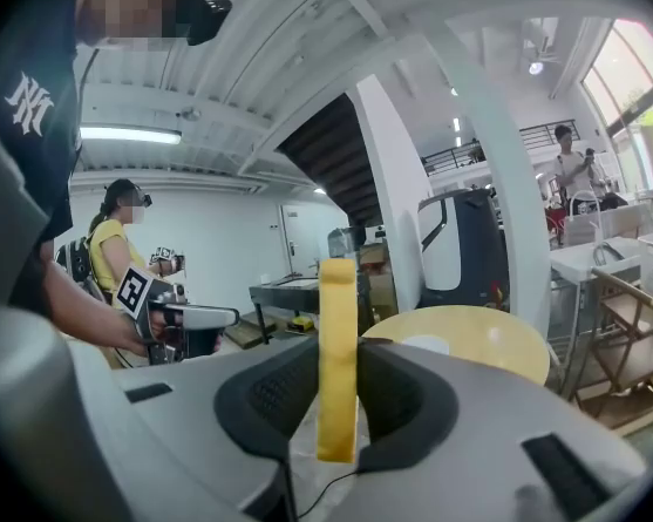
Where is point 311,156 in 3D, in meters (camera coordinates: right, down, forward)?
(-0.242, -1.550, 2.390)

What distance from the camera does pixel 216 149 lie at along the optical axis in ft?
6.747

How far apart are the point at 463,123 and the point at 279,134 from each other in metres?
6.631

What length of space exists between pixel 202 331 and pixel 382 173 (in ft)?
4.833

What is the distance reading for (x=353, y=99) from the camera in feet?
4.224

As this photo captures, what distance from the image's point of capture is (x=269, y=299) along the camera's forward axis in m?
1.352

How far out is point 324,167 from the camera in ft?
8.276

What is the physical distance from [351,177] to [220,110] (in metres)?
1.962

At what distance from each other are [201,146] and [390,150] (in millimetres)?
2454

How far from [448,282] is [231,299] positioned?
3125mm

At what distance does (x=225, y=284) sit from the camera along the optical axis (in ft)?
9.291

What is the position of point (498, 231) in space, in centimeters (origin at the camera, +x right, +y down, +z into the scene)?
(127.1, -20.2, 96.8)

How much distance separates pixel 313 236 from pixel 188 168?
3000 mm

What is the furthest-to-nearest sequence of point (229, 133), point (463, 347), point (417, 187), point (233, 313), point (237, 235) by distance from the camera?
point (237, 235), point (417, 187), point (229, 133), point (463, 347), point (233, 313)

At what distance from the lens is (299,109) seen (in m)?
1.503

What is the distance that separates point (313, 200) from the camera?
177.79 inches

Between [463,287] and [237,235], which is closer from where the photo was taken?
[463,287]

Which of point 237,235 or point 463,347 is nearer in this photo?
point 463,347

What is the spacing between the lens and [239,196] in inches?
123.40

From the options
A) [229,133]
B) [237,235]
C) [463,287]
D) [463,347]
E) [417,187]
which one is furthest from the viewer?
[237,235]

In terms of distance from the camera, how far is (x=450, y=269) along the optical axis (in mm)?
1240

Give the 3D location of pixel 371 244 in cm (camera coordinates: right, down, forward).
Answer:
(51.5, -18.8, 200.0)

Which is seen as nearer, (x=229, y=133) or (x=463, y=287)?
(x=463, y=287)
